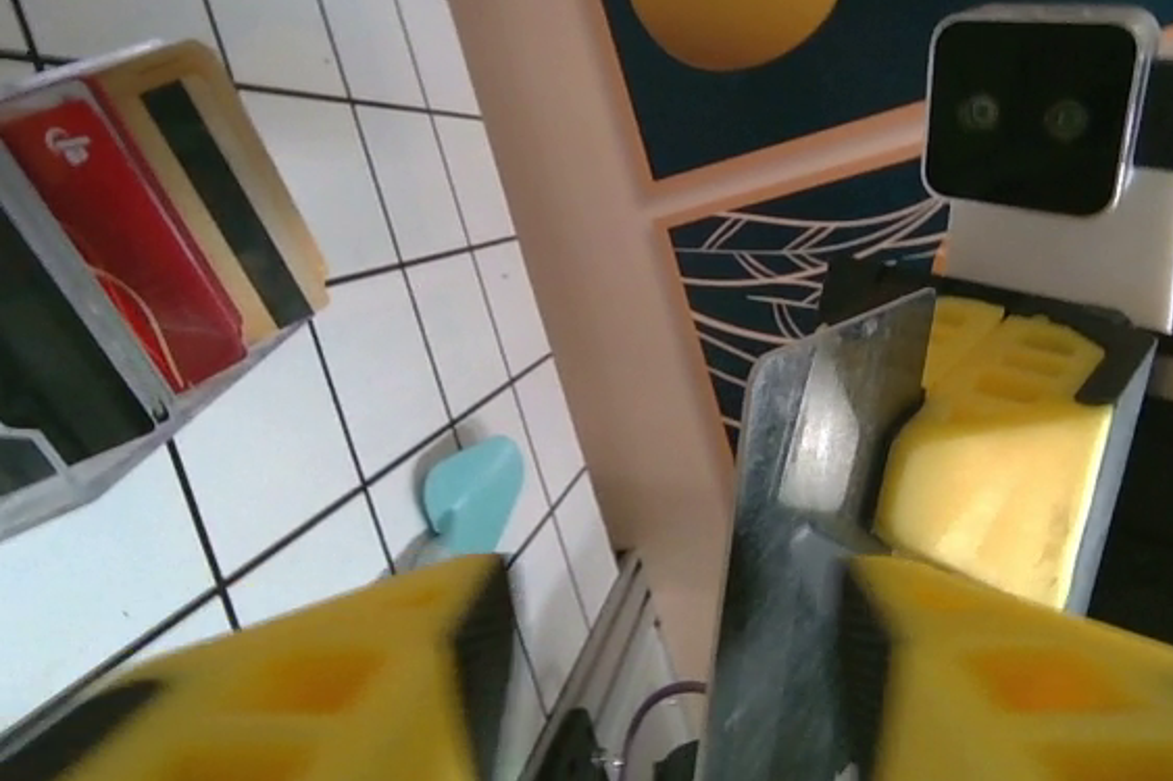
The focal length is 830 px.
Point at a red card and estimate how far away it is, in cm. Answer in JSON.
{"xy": [151, 267], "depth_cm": 24.2}
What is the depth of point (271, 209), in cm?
27.5
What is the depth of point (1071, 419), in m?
0.123
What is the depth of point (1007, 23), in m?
0.167
